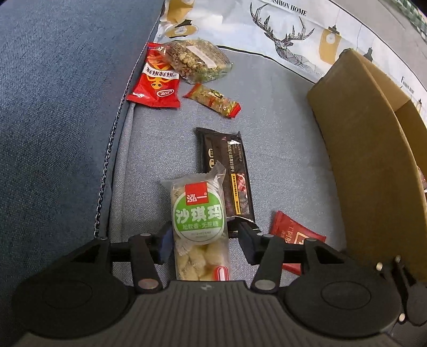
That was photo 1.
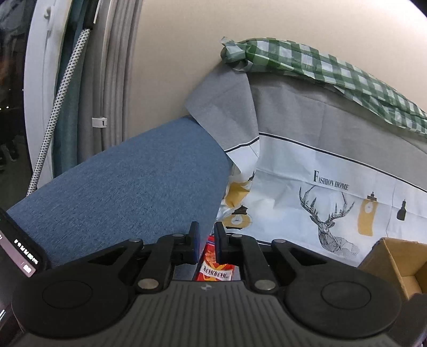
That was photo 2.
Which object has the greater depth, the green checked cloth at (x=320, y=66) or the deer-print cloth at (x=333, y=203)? the deer-print cloth
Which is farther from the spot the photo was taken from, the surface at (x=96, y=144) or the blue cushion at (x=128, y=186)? the surface at (x=96, y=144)
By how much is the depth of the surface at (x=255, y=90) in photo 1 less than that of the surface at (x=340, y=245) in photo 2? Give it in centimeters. 10.1 centimeters
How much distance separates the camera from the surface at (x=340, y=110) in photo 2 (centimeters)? 41.0 centimeters
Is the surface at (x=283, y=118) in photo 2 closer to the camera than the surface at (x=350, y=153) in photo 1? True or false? false
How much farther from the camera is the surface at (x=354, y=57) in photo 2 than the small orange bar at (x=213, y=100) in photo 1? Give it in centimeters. 21.8 centimeters
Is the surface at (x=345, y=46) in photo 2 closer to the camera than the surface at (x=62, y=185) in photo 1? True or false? false
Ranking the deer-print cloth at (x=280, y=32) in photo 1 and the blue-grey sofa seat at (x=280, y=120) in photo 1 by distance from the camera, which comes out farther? the deer-print cloth
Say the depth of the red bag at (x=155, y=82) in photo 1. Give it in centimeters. 22.5 centimeters
